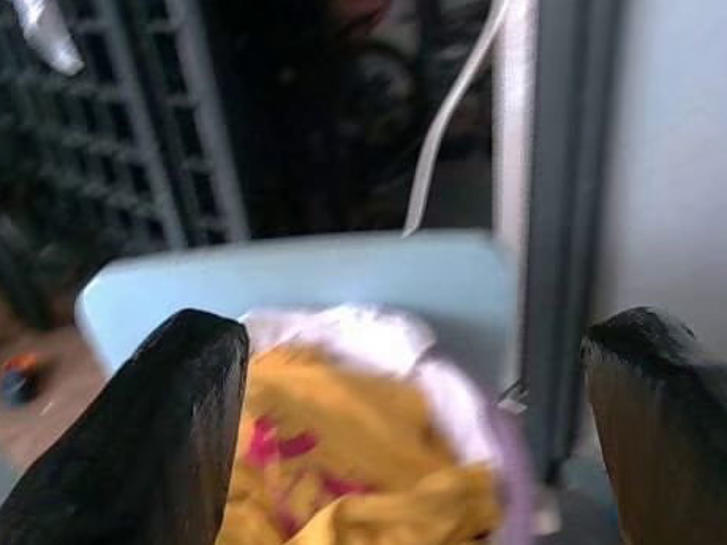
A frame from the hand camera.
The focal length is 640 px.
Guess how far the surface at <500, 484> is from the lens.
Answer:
37.8cm
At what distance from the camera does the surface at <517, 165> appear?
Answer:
95.7cm
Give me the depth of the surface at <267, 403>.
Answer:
41.3cm
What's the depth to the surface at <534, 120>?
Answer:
79.3cm
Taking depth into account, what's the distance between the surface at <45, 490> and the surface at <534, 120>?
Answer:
79.9cm
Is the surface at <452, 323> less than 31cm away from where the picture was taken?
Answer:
no
